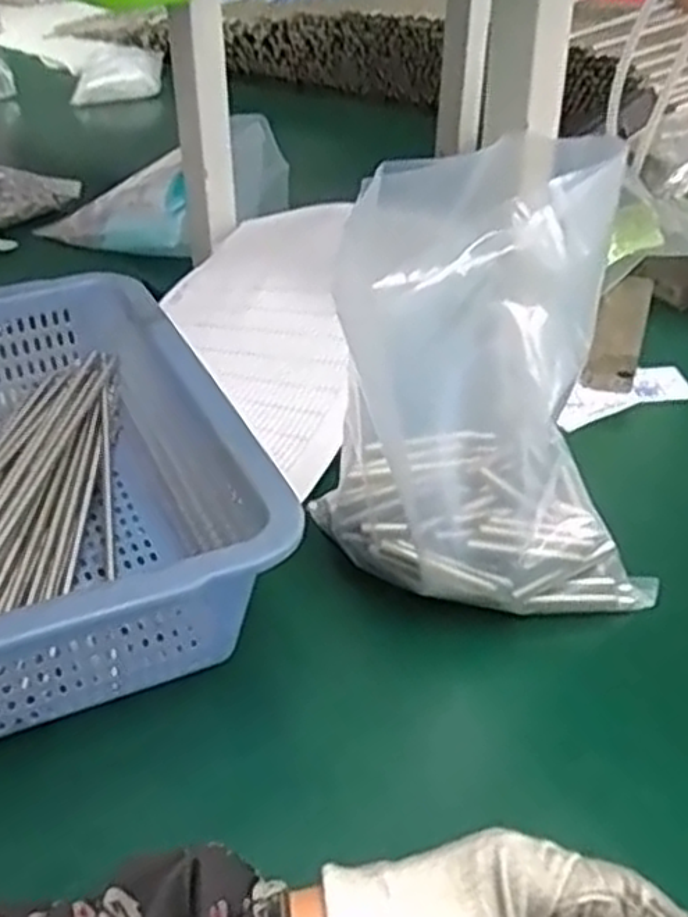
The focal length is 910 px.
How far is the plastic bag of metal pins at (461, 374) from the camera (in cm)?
41.8
